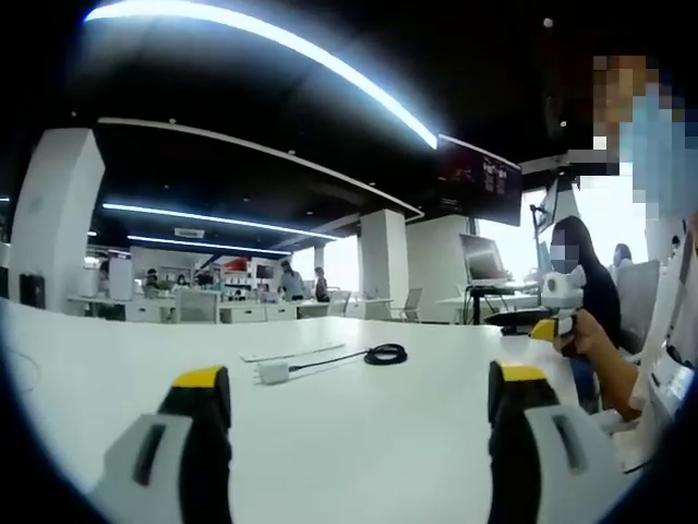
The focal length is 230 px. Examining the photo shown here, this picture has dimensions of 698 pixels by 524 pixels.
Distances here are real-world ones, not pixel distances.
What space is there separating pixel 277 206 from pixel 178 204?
2239 millimetres

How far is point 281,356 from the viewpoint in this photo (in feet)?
1.644

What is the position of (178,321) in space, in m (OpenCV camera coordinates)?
(-1.547, 0.532, 1.533)

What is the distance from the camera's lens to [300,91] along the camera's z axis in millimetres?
1948

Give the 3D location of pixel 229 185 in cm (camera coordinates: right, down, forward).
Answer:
(-220.2, -133.2, 347.6)

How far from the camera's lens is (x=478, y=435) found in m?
0.163

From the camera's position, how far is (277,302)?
8.969 ft

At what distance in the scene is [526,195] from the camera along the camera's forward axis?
11.724ft

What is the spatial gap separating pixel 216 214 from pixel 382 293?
4.036m

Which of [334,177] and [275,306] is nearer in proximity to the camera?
[275,306]

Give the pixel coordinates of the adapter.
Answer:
(273, 373)

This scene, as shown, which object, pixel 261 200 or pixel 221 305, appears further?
pixel 261 200

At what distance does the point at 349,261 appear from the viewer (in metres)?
6.155

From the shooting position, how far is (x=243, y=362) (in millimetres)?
434

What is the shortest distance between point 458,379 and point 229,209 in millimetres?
5105

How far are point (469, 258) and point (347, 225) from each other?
5.146 meters

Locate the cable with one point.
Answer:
(384, 354)

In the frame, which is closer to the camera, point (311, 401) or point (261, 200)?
point (311, 401)

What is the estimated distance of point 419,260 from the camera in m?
5.362
